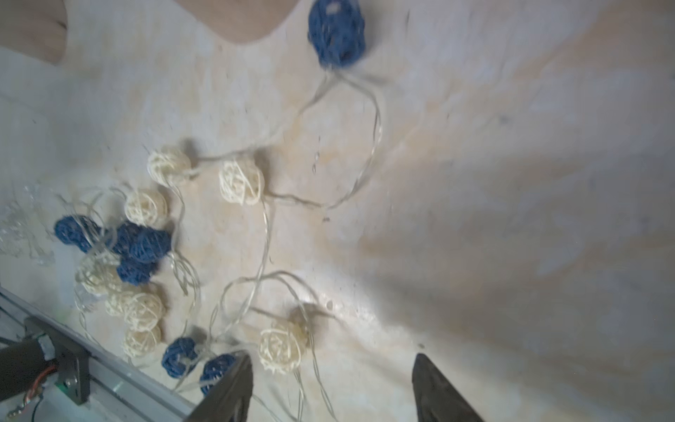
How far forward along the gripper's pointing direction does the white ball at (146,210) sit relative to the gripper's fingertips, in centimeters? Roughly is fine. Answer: It's 12cm.
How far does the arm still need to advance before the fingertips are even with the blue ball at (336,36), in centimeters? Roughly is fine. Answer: 7cm ahead.
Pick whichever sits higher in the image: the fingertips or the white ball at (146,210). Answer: The white ball at (146,210) is higher in the image.
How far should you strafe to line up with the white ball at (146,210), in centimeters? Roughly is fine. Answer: It comes to 16cm to the left.
